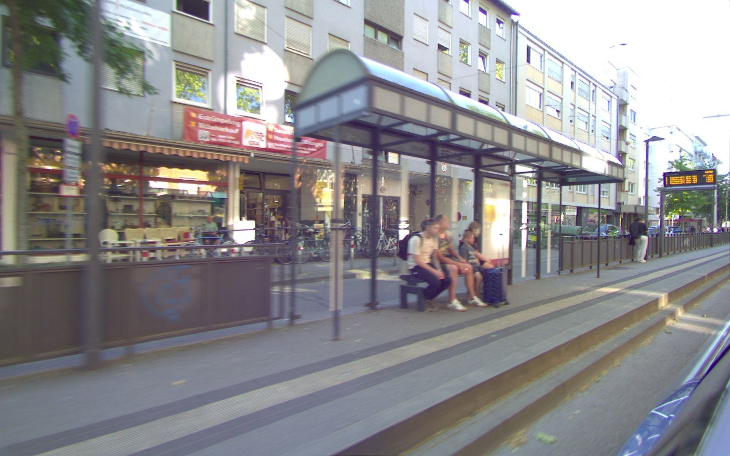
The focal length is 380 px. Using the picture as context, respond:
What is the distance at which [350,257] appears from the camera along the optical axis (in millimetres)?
13417

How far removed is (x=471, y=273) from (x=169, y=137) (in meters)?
9.11

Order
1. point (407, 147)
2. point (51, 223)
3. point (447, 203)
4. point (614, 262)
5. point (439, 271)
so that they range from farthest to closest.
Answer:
1. point (447, 203)
2. point (614, 262)
3. point (51, 223)
4. point (407, 147)
5. point (439, 271)

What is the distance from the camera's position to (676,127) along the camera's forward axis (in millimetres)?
58935

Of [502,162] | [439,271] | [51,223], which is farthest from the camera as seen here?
[51,223]

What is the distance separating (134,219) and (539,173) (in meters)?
11.8

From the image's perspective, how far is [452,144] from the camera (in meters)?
6.57

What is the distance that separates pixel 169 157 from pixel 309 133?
34.9ft

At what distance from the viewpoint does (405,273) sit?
5.46 m

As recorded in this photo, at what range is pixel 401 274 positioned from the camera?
5469 millimetres

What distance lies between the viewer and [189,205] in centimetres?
1309

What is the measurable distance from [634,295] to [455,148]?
147 inches

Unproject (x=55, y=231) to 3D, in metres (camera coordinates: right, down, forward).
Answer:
(-8.66, 0.20, 10.73)

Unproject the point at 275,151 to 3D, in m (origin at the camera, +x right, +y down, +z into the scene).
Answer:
(-2.86, -2.34, 12.68)

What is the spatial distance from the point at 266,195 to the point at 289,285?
36.6 feet

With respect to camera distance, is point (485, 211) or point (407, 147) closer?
point (407, 147)

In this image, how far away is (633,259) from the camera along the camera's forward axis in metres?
13.4

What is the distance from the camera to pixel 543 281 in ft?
26.3

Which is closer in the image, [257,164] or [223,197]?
[223,197]

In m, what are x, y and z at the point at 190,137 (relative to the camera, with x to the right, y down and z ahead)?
(-5.04, -2.46, 11.20)

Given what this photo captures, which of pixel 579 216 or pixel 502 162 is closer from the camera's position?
pixel 502 162

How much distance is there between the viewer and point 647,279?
810cm

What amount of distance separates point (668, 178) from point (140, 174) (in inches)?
788
